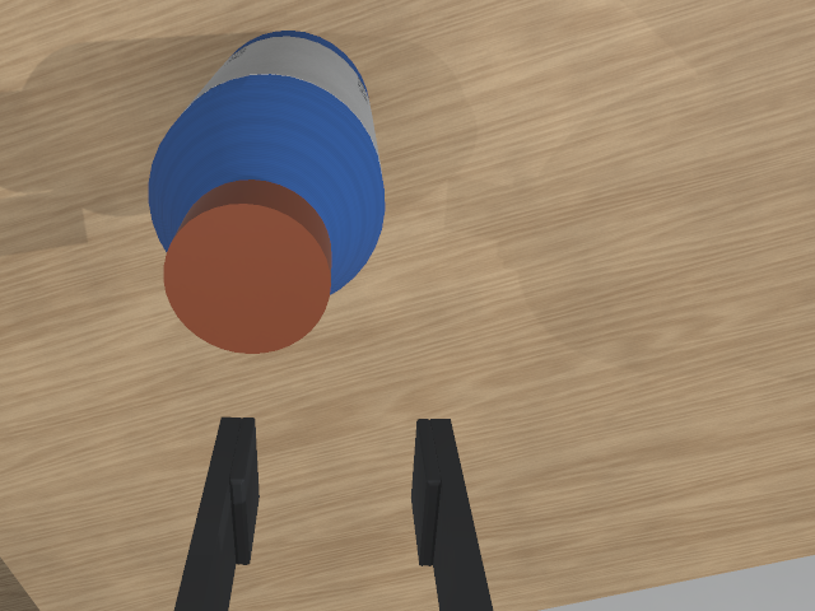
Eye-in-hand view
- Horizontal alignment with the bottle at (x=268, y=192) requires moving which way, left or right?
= left
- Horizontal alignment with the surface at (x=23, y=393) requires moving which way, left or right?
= left
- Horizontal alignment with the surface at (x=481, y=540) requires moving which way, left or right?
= right
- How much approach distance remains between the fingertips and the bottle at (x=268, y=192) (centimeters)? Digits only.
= 3.1
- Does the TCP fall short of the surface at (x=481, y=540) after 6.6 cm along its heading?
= yes
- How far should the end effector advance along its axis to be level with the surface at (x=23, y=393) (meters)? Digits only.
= 0.153
